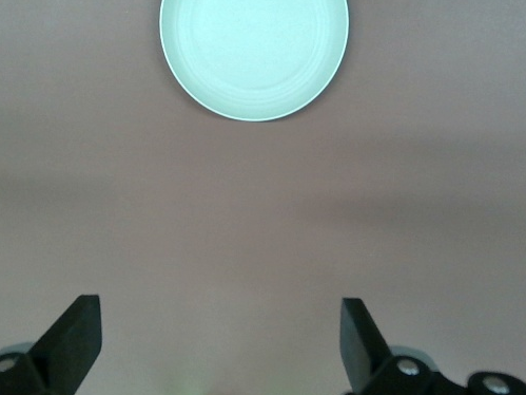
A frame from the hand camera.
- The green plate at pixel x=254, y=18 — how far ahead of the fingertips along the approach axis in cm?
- around 36.2 centimeters
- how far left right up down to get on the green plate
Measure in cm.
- 1.8 centimeters right and 19.1 centimeters up
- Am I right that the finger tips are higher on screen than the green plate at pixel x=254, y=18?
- no
